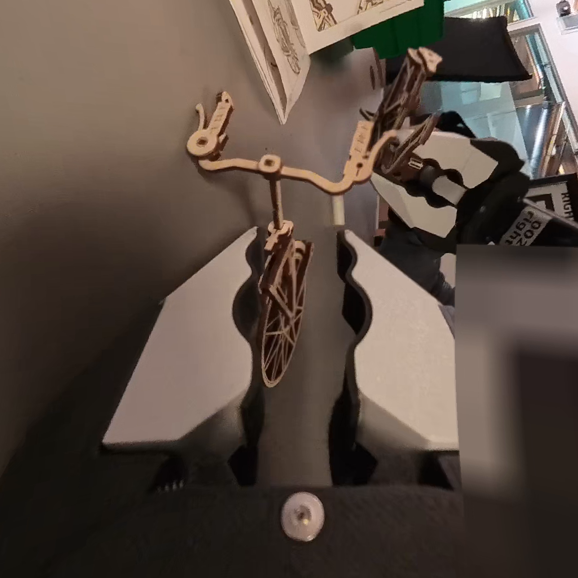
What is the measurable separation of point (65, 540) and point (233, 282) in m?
0.063

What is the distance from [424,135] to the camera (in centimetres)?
17.8

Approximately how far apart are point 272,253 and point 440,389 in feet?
0.293

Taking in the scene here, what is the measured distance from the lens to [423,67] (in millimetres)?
206

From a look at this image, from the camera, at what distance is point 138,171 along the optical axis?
11.1cm

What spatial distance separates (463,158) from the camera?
23.8cm

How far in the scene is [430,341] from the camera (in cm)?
8.3

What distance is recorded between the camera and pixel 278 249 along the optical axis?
0.479ft

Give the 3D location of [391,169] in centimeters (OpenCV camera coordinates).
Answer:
(6.4, -7.5, 21.8)

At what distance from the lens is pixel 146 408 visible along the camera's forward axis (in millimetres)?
72

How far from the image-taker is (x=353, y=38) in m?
0.406

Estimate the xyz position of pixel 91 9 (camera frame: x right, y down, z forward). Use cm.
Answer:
(-5.4, -7.7, 9.8)

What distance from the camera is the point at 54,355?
0.088 m

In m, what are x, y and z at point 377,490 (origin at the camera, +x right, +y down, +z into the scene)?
(0.013, 0.029, 0.054)
